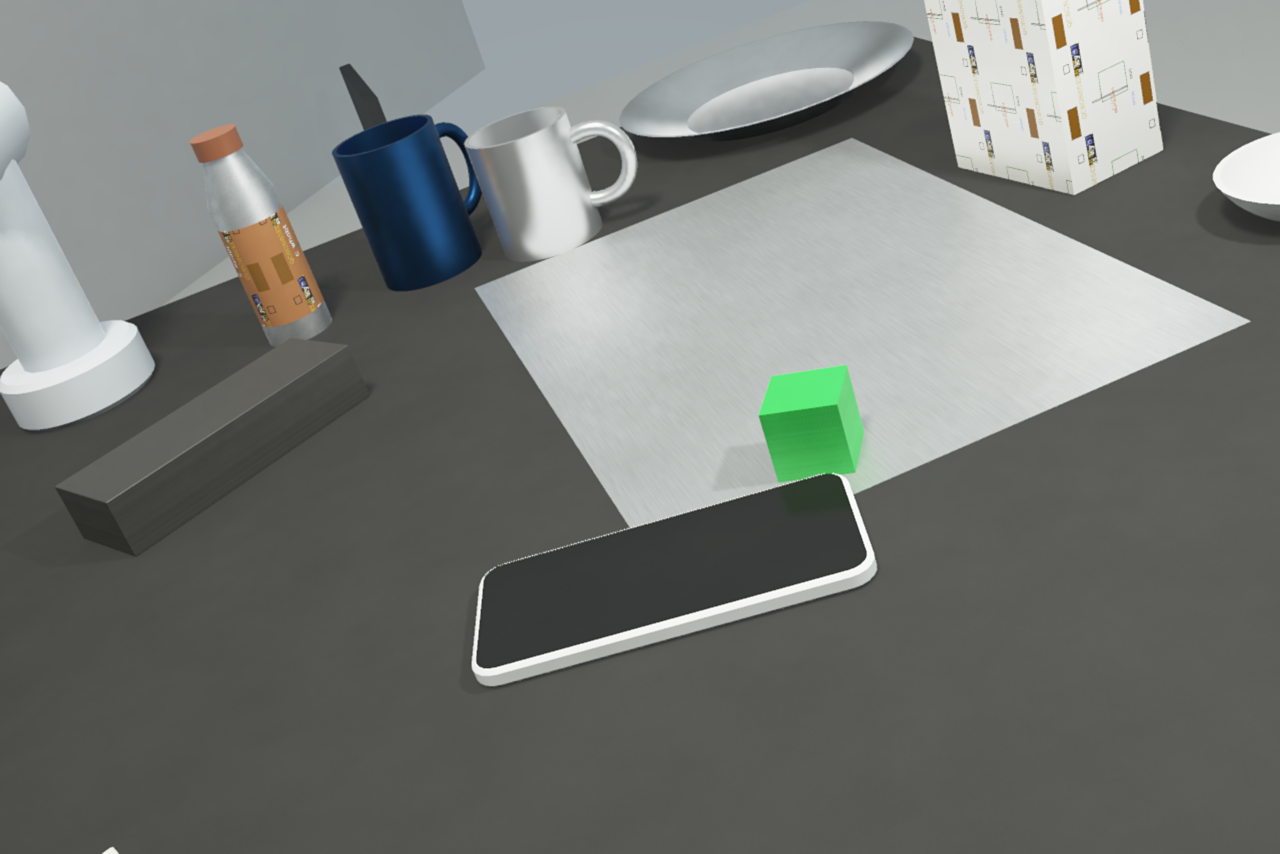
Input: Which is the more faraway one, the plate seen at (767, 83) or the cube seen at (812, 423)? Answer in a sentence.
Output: My answer is the plate.
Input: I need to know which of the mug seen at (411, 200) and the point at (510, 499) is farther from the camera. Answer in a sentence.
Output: The mug seen at (411, 200) is deeper.
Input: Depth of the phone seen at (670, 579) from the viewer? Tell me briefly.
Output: About 56 cm.
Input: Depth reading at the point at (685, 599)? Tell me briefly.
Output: Roughly 54 cm from the viewpoint.
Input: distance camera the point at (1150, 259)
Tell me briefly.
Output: Somewhere near 69 cm.
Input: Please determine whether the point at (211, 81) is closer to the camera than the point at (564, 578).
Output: no
